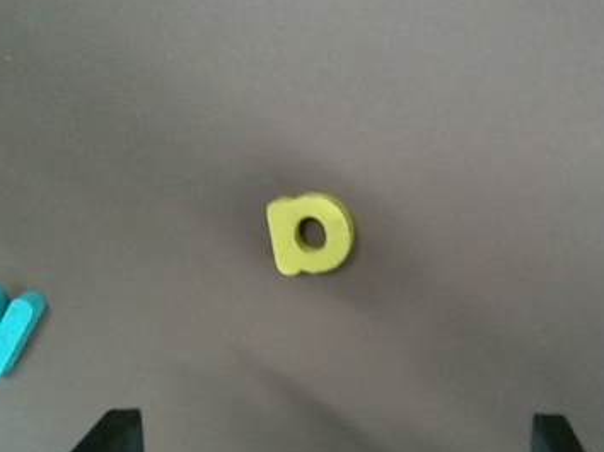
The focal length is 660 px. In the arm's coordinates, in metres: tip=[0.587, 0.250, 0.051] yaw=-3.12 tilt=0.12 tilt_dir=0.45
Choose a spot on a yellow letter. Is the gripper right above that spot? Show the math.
Yellow letter: at (292, 253)
Where the gripper would land: (370, 340)
Gap right in the picture ≈ -0.023 m
Gap up in the picture ≈ 0.032 m
Picture right, in the arm's axes = (cos(yaw), sin(yaw)) = (cos(-3.12), sin(-3.12)) = (-1.000, -0.022)
Picture up, in the arm's axes = (-sin(yaw), cos(yaw)) = (0.022, -1.000)
Move = gap right × picture right + gap up × picture up = -0.023 × (-1.000, -0.022) + 0.032 × (0.022, -1.000) = (0.024, -0.031) m
Target = tip + move = (0.587, 0.250) + (0.024, -0.031) = (0.611, 0.219) m
Distance to move = √(0.024² + (-0.031)²) = 0.039 m
Lined up (within 0.02 m)? 0.039 ≥ 0.02, so no
